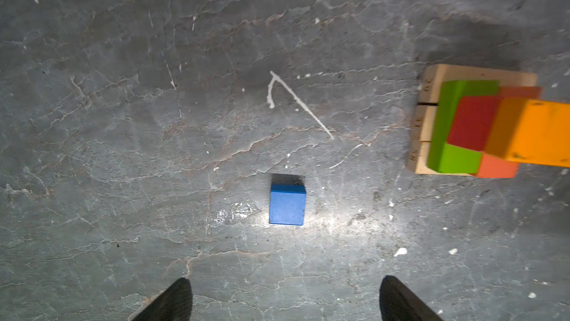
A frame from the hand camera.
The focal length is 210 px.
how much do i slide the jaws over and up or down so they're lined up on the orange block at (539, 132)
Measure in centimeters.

Right 12.5 centimetres / up 5.6 centimetres.

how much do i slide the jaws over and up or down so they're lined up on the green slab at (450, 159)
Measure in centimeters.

Right 12.0 centimetres / up 2.4 centimetres.

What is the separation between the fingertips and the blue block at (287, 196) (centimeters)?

About 8.7 centimetres.

